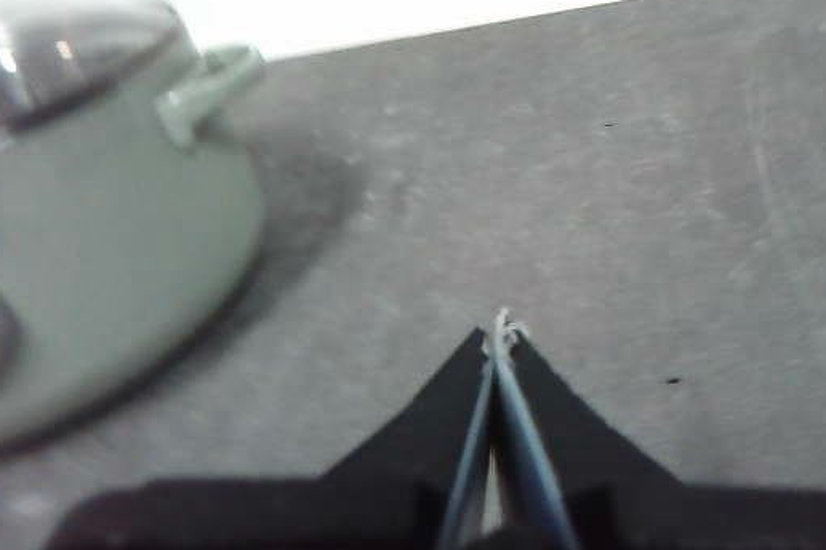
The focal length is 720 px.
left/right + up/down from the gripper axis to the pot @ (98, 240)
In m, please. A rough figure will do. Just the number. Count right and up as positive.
-0.17, -0.05
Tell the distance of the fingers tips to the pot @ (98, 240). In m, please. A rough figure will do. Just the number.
0.24
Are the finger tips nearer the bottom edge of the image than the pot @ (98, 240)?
yes
